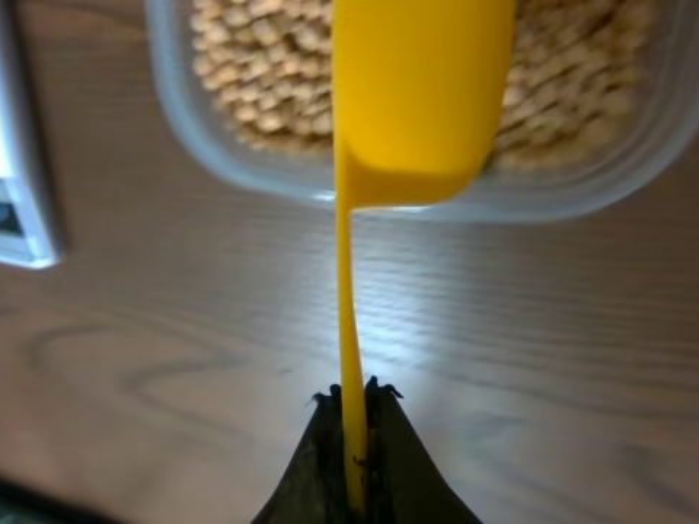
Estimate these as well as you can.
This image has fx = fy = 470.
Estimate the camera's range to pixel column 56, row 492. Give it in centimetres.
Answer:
approximately 43.4 centimetres
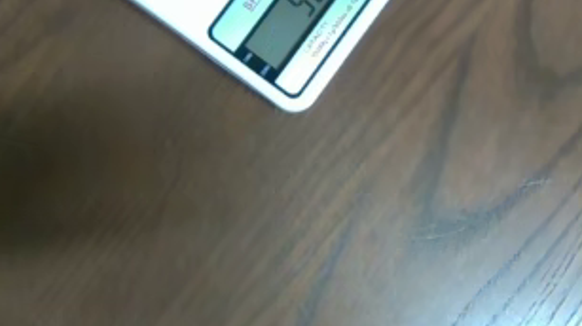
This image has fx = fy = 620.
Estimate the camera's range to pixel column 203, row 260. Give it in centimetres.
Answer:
approximately 30.9 centimetres
